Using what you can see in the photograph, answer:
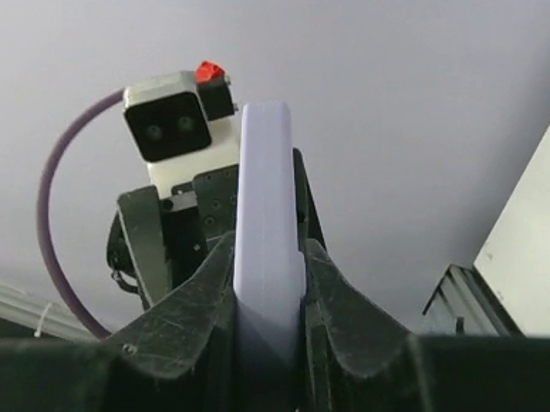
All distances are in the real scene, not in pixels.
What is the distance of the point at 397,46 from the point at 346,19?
0.077 meters

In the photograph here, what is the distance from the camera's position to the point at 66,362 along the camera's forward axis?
0.110 ft

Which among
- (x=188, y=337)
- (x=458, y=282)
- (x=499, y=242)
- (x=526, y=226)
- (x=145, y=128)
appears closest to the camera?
(x=188, y=337)

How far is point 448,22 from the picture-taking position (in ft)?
2.336

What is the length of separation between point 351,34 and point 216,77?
461 millimetres

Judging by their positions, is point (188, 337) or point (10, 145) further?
point (10, 145)

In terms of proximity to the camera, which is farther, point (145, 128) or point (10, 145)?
point (10, 145)

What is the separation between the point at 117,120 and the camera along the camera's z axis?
75.2 cm

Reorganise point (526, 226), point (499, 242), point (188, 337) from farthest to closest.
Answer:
point (499, 242)
point (526, 226)
point (188, 337)

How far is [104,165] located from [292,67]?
29.1 cm

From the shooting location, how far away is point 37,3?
2.315 feet

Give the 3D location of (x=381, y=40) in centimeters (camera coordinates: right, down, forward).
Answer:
(14.0, -21.8, 72.1)

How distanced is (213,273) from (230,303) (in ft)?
0.048

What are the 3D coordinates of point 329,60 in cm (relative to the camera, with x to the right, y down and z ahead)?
(7.2, -19.3, 73.0)

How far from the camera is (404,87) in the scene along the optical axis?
0.742m

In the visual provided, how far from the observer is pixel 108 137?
0.761m

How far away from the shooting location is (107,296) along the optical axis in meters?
0.844

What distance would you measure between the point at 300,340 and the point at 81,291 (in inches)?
31.71

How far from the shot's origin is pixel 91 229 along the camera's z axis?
2.648 feet

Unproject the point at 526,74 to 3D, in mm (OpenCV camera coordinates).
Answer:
(338, -177, 734)

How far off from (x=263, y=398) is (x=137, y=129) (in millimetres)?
231

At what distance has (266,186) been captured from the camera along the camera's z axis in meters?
0.125

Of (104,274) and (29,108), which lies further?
(104,274)
